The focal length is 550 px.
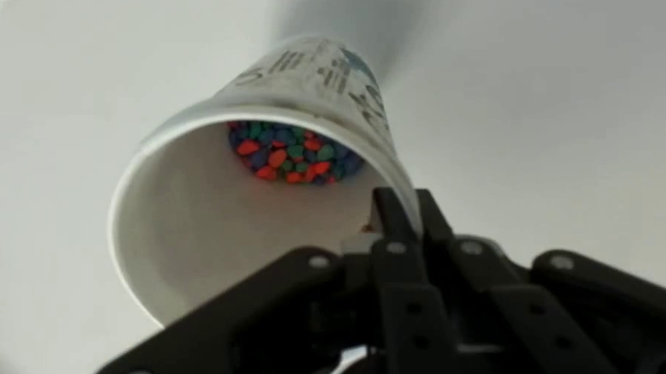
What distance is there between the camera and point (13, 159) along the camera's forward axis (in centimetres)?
28.3

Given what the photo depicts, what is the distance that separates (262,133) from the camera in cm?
23.1

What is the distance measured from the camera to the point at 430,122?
27.8 centimetres

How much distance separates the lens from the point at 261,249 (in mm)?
211

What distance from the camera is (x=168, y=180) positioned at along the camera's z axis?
185mm

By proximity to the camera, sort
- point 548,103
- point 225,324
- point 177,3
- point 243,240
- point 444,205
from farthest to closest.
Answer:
point 444,205 → point 548,103 → point 177,3 → point 243,240 → point 225,324

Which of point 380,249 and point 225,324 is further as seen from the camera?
point 380,249

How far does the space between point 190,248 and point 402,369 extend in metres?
0.122

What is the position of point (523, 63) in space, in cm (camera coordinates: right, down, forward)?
(9.1, -5.9, 26.6)

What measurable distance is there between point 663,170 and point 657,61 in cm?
5.8

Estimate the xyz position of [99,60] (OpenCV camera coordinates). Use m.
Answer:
(-0.116, -0.063, 0.264)

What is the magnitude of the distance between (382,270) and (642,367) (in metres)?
0.052

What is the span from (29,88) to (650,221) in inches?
12.98

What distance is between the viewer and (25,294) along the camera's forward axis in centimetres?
31.6

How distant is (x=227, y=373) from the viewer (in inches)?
3.56

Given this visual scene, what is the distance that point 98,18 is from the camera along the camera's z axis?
0.256m

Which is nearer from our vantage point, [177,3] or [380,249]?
[380,249]

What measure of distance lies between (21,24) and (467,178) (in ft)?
0.777

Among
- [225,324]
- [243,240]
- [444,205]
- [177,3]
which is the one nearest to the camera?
[225,324]

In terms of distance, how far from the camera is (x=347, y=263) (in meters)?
0.130

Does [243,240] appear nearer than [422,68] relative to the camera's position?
Yes

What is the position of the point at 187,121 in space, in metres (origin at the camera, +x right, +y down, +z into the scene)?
(-0.038, -0.017, 0.139)

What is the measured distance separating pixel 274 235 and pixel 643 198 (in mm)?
199
